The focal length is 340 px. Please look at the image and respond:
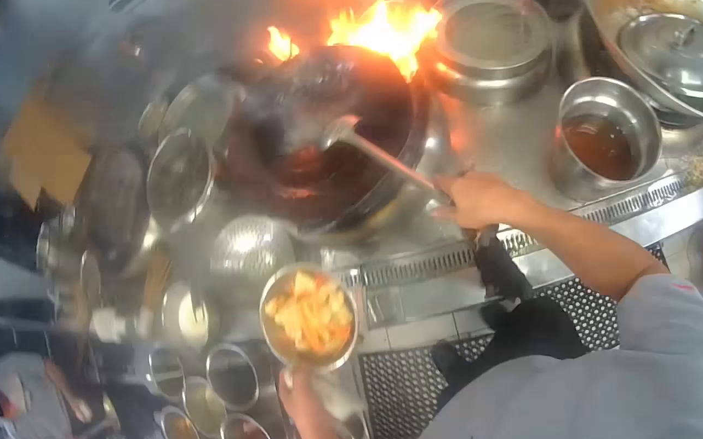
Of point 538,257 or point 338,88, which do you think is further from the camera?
point 338,88

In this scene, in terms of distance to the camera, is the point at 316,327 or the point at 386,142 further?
the point at 386,142

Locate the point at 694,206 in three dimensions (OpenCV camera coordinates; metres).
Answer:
(0.807, 0.007, 0.492)

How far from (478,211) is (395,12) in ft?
1.579

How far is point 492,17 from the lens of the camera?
26.10 inches

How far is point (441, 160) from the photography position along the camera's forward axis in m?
0.756

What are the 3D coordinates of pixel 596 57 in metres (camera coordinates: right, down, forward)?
(0.603, -0.398, 0.603)

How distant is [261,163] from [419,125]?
1.266 ft

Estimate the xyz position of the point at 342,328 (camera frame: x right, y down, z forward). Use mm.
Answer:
(-20, 177, 528)

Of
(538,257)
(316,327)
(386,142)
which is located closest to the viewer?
(316,327)

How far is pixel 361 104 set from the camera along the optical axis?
75.4 cm

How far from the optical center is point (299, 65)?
0.788 m

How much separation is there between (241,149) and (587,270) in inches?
29.94

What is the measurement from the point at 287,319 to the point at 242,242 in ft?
1.227

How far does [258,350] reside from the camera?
0.768 meters

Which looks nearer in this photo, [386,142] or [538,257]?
[538,257]

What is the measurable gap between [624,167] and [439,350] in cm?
132.6

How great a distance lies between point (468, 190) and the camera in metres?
0.413

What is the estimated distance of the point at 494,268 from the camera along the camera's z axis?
1.993 feet

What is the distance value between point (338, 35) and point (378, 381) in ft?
4.316

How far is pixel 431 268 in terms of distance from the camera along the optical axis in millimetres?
753

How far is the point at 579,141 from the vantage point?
64.3 cm

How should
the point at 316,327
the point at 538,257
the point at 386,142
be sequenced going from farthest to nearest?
the point at 386,142 → the point at 538,257 → the point at 316,327
